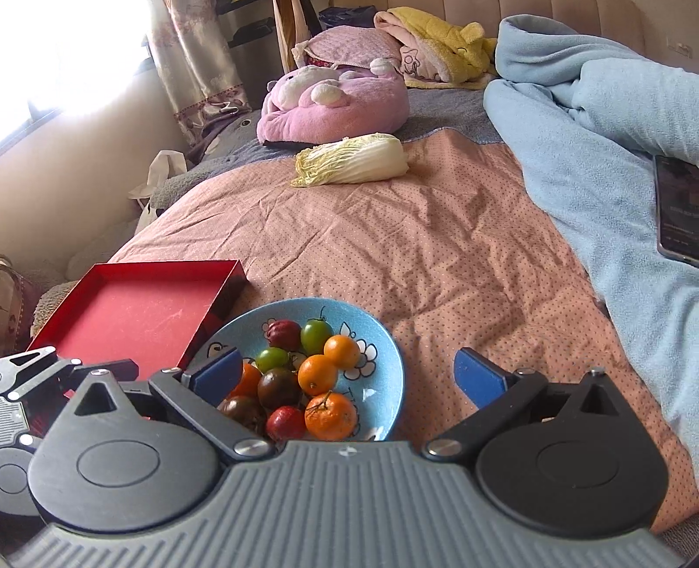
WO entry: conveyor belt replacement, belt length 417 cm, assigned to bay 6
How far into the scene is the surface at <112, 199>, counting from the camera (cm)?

~118.6 cm

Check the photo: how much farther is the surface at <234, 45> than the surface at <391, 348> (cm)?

~117.4 cm

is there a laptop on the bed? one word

No

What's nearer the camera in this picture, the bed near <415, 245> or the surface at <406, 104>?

The bed near <415, 245>

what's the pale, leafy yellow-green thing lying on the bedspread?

It's a napa cabbage.

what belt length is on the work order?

The belt length is 417 cm.

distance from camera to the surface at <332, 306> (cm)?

~31.6 cm

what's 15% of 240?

It's 36

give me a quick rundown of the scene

A gripper is facing a bed with a pinkish dotted cover, with a plate of mixed fruit or vegetables and an open red box in front. Further back there's a leafy vegetable, a pink plush item and some bedding, with a light blue blanket on the right. A bright window and a curtain are on the left.

